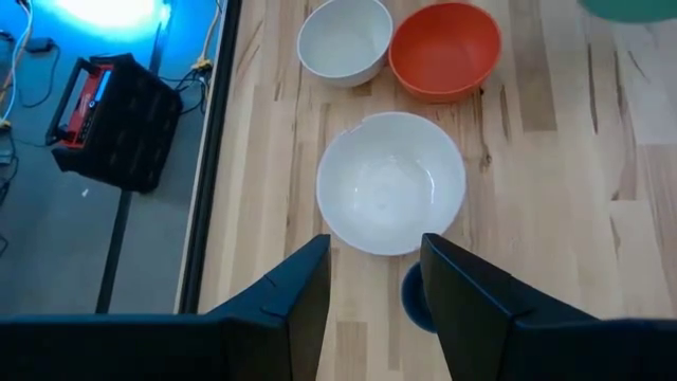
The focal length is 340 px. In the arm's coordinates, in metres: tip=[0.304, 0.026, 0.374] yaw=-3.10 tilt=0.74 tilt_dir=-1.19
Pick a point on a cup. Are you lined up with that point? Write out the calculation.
Cup: at (415, 302)
Spot straight below the gripper: (433, 300)
Gap right in the image ≈ -0.016 m
Gap up in the image ≈ -0.004 m
Image right, in the arm's axes = (cos(yaw), sin(yaw)) = (cos(-3.10), sin(-3.10)) = (-0.999, -0.042)
Image up, in the arm's axes = (-sin(yaw), cos(yaw)) = (0.042, -0.999)
Move = gap right × image right + gap up × image up = -0.016 × (-0.999, -0.042) + (-0.004) × (0.042, -0.999) = (0.016, 0.005) m
Target = tip + move = (0.304, 0.026) + (0.016, 0.005) = (0.320, 0.031) m
Length of the move = √(0.016² + 0.005²) = 0.017 m
Lined up (within 0.02 m)? 0.017 < 0.02, so yes
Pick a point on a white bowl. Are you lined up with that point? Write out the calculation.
White bowl: at (391, 182)
Spot straight below the gripper: (433, 300)
Gap right in the image ≈ -0.041 m
Gap up in the image ≈ 0.158 m
Image right, in the arm's axes = (cos(yaw), sin(yaw)) = (cos(-3.10), sin(-3.10)) = (-0.999, -0.042)
Image up, in the arm's axes = (-sin(yaw), cos(yaw)) = (0.042, -0.999)
Move = gap right × image right + gap up × image up = -0.041 × (-0.999, -0.042) + 0.158 × (0.042, -0.999) = (0.048, -0.156) m
Target = tip + move = (0.304, 0.026) + (0.048, -0.156) = (0.352, -0.130) m
Length of the move = √(0.048² + (-0.156)²) = 0.163 m
Lined up (within 0.02 m)? 0.163 ≥ 0.02, so no
